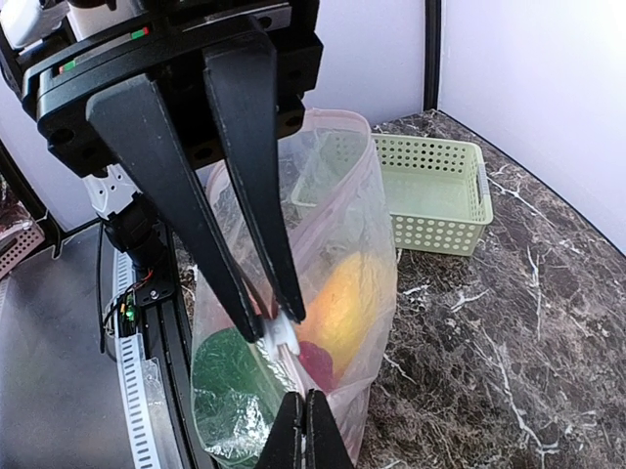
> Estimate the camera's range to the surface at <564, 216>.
around 49.4 centimetres
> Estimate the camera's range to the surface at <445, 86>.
around 76.2 centimetres
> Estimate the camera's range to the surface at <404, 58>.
around 73.4 centimetres
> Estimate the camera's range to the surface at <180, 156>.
around 7.7 centimetres
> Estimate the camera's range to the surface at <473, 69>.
around 64.7 centimetres
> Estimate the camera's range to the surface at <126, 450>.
around 33.4 centimetres
